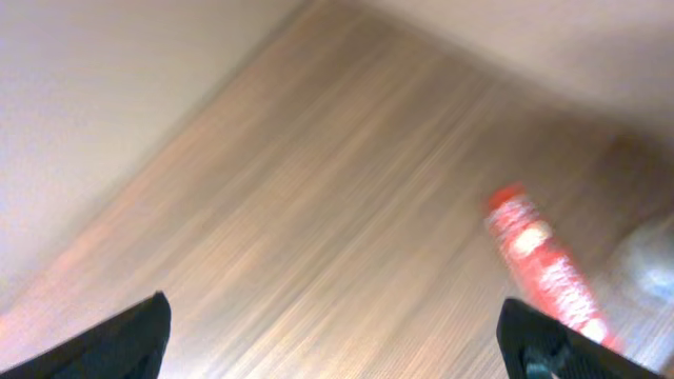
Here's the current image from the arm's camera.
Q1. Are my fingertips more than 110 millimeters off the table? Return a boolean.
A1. true

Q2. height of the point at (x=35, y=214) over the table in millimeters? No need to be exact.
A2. around 48 millimeters

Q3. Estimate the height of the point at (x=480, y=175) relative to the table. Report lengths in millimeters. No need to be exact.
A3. around 0 millimeters

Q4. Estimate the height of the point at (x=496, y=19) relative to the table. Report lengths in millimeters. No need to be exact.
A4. around 36 millimeters

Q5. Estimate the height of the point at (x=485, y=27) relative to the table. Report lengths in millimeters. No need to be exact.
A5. around 24 millimeters

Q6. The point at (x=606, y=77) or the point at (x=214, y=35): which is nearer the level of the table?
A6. the point at (x=606, y=77)

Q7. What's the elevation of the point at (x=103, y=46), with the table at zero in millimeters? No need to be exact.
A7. around 124 millimeters

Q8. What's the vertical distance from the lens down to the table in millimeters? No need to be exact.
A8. around 324 millimeters

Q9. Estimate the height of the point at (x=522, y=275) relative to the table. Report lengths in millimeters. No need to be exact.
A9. around 0 millimeters

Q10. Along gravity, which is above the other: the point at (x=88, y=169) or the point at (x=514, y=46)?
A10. the point at (x=88, y=169)

